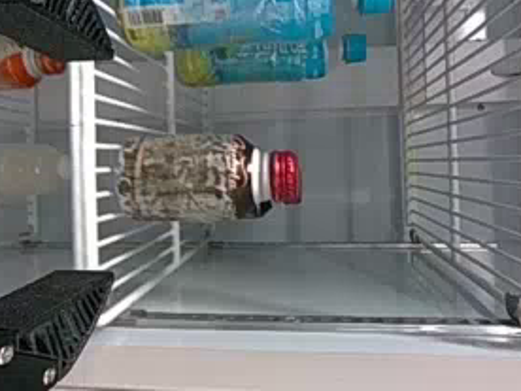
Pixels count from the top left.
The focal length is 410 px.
gripper aperture needed for the red cap at x=284, y=163?
0.022m

How long does the red cap at x=284, y=163 measure from end to end?
0.037m

